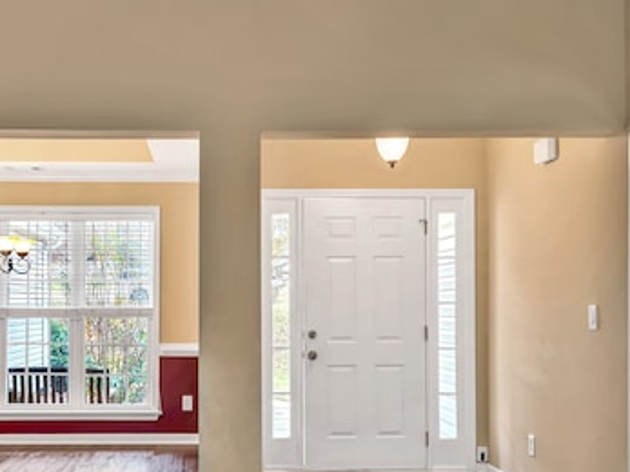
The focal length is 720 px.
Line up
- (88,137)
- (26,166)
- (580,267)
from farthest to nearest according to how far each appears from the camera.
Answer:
(26,166)
(580,267)
(88,137)

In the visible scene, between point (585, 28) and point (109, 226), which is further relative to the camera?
point (109, 226)

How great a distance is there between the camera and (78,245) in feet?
21.0

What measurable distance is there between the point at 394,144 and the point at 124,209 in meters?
2.81

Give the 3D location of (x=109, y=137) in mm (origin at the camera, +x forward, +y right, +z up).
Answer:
(3650, -1057, 510)

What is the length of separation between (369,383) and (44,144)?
3510mm

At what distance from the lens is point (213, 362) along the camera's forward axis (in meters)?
3.57

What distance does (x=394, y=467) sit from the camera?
5429 millimetres

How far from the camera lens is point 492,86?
3.87m

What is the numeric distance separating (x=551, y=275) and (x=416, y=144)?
4.97ft

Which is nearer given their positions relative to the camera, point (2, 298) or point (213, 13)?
point (213, 13)

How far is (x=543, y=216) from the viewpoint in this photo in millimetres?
4801

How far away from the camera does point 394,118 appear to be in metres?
3.80

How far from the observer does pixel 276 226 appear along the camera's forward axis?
549 cm

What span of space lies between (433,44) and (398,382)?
8.66 ft

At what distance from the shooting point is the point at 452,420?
18.1ft

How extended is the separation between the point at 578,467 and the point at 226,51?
304 centimetres

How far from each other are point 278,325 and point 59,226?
8.01 feet

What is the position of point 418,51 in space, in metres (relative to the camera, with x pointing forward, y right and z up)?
(3.84, 0.51, 0.92)

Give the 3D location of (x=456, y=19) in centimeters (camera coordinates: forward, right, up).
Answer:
(388, 69, 108)

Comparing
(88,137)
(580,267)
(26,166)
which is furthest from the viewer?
(26,166)

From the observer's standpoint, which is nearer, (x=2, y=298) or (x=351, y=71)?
(x=351, y=71)

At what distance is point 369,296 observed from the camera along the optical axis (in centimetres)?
552
